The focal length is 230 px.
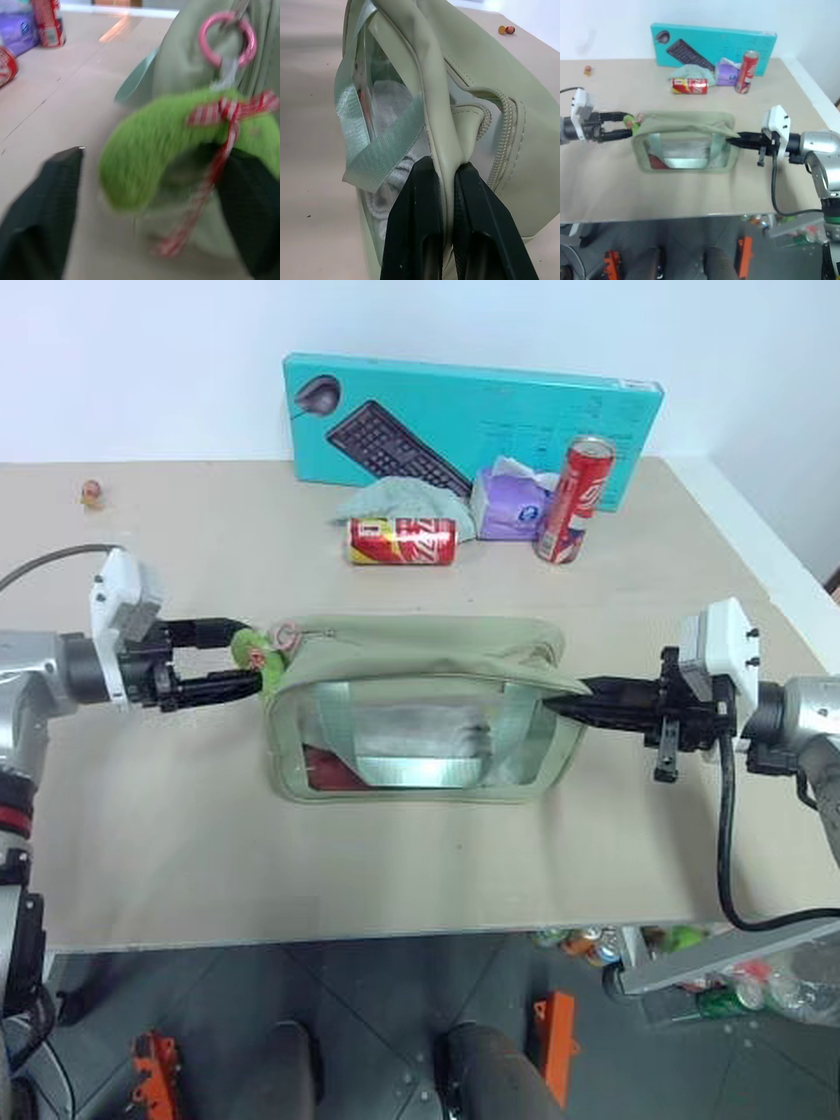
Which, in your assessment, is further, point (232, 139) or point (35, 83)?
point (35, 83)

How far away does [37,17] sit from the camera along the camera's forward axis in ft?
1.370

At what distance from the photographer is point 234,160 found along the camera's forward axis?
8.1cm

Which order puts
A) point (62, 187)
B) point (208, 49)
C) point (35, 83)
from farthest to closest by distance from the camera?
point (35, 83), point (208, 49), point (62, 187)

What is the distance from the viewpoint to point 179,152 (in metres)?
0.088

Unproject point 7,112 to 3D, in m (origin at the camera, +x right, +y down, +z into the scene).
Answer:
(-0.178, -0.037, 0.297)

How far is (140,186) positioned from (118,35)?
513mm

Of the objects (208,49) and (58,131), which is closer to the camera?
(208,49)

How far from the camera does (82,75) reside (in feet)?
1.226

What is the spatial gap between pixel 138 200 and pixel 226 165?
36 millimetres

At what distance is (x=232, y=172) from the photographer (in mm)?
82

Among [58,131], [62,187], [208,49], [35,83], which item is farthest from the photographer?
[35,83]

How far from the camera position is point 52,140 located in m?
0.259

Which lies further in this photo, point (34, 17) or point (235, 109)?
point (34, 17)

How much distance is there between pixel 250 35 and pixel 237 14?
0.013 metres

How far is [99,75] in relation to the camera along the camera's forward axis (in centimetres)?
37.6

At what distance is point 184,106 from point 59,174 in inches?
1.99

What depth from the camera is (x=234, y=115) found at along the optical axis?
0.084 meters

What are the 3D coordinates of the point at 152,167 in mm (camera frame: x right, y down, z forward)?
(4, 10, 84)

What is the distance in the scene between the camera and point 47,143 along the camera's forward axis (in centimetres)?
25.5

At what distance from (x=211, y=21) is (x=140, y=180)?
81 millimetres

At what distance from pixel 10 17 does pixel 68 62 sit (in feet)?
0.449

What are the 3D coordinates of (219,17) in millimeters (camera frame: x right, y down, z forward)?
(37, -57, 108)
